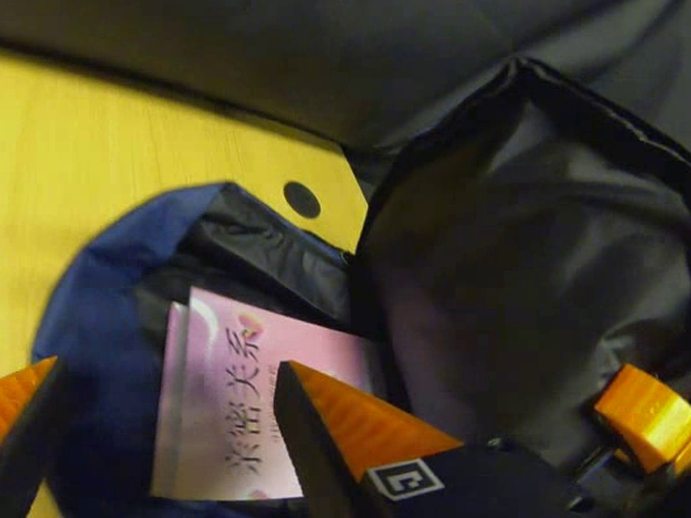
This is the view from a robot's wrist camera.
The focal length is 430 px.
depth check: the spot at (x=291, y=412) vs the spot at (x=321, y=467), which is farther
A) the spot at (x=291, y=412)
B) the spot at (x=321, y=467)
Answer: A) the spot at (x=291, y=412)
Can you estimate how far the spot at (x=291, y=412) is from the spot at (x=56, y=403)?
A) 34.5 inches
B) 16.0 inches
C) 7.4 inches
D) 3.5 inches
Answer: D) 3.5 inches
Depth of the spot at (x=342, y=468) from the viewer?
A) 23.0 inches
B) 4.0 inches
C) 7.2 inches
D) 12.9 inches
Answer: B) 4.0 inches
